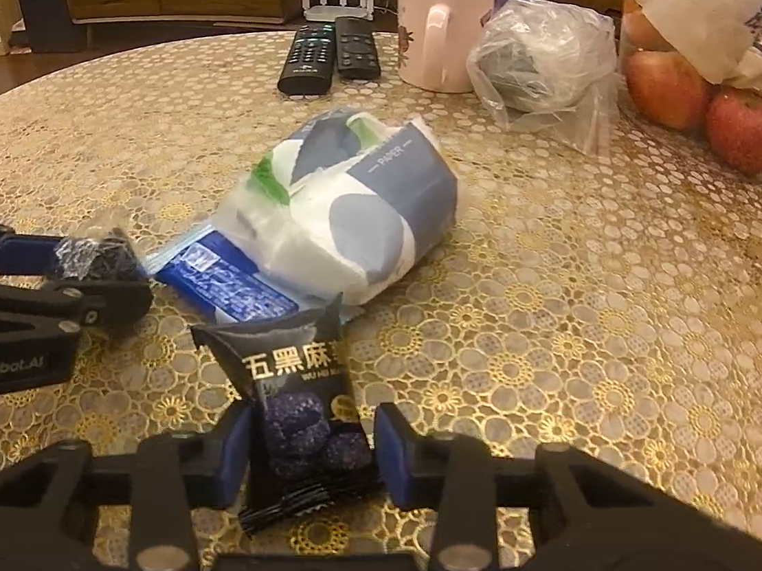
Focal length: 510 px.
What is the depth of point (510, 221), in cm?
27.1
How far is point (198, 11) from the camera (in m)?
1.689
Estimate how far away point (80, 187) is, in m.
0.313
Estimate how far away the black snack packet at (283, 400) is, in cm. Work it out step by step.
Real size ≈ 5.6 cm
Edges: (266, 320), (308, 511)
Size in the image = sqrt((308 - 266)^2 + (511 - 320)^2) = 196 px
Depth = focal length * real size / size in the image = 510 * 5.6 / 196 = 14.6 cm
